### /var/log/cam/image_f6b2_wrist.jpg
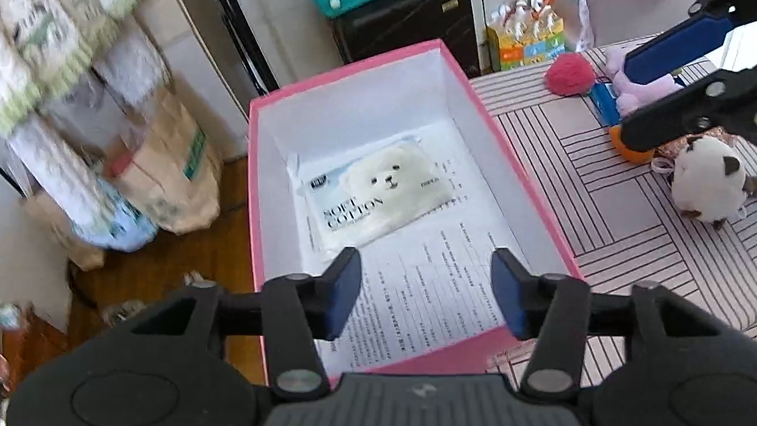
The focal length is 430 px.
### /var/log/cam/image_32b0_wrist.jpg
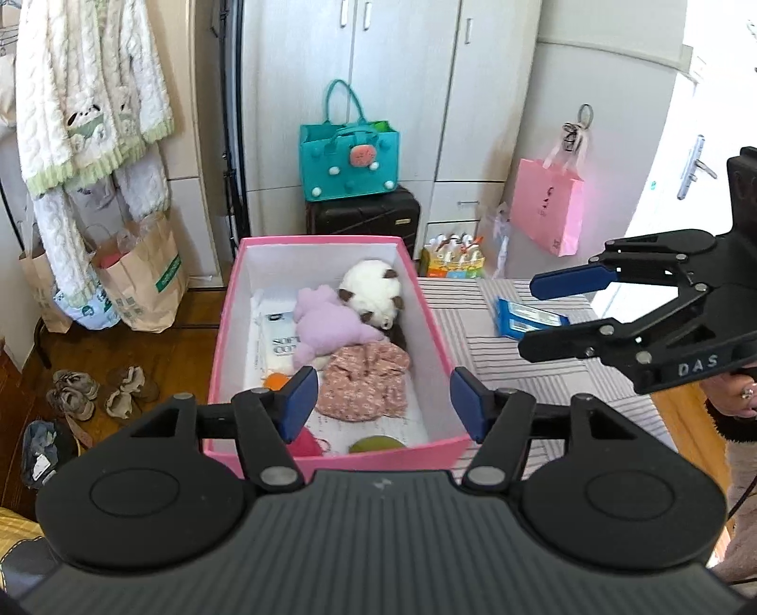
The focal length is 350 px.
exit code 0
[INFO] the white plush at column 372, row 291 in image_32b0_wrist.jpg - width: 8 cm.
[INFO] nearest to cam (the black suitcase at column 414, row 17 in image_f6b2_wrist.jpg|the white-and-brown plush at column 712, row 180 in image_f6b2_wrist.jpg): The white-and-brown plush.
